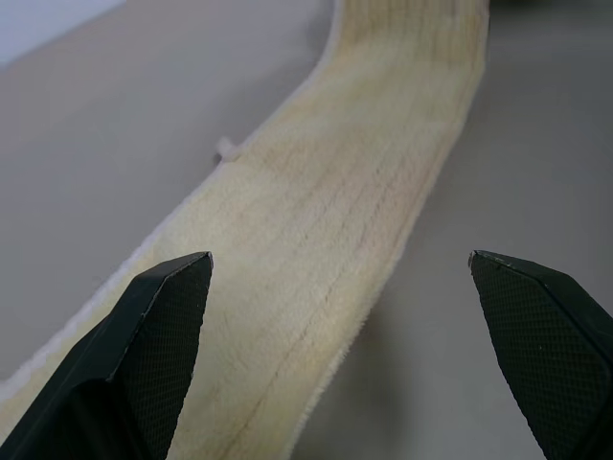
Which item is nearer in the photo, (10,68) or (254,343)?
(254,343)

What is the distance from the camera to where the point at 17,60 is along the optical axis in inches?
17.16

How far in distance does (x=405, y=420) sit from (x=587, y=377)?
7.4 cm

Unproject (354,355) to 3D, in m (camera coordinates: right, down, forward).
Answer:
(0.018, 0.045, 0.139)

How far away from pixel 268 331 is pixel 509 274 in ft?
0.30

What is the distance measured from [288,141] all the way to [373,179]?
0.06 meters

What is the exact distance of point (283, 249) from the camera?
175 mm

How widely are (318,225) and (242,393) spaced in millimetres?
82

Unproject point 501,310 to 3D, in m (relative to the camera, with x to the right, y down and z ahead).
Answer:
(0.046, 0.019, 0.089)

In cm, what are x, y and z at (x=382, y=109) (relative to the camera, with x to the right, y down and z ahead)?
(4.7, -7.7, 23.6)

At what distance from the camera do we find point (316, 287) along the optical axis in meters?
0.16

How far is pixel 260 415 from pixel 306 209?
97 mm

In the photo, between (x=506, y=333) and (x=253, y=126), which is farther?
(x=253, y=126)

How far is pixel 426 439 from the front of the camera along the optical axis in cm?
11.8

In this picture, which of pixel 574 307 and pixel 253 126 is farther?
pixel 253 126

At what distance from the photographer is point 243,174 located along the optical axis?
21.7 centimetres

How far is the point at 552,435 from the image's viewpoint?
0.07 meters

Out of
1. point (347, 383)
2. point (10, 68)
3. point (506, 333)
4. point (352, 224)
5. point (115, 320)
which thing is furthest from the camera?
point (10, 68)

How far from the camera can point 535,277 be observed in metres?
0.08

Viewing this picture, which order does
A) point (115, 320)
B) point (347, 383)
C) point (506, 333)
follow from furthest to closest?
point (347, 383) → point (506, 333) → point (115, 320)

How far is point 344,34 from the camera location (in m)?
0.30

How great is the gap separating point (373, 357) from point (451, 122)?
149 mm

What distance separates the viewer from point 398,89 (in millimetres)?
246
